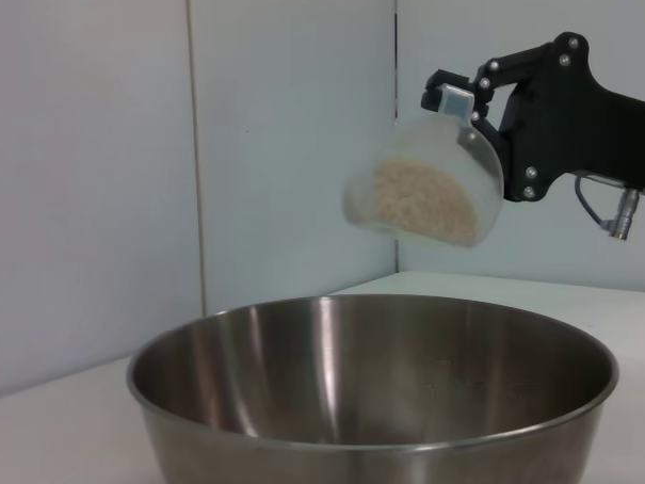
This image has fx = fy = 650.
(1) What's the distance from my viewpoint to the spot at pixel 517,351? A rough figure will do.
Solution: 35 cm
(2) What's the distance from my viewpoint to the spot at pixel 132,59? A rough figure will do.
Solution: 59 cm
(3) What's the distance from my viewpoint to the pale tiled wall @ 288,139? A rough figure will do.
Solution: 77 cm
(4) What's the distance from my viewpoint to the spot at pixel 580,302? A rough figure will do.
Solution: 75 cm
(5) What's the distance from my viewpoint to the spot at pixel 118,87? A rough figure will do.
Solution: 58 cm
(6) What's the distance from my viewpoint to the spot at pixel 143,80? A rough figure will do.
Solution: 60 cm
